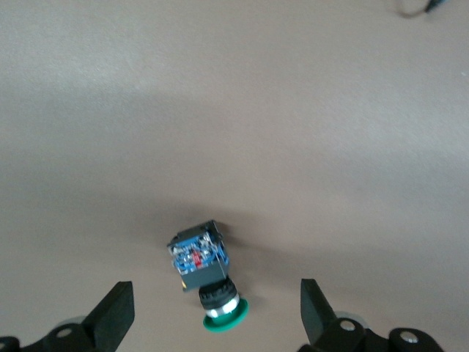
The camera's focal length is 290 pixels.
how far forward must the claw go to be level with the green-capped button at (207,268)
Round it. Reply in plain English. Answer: About 0.04 metres.
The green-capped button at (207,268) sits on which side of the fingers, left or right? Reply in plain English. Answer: Left, as far as I can tell.
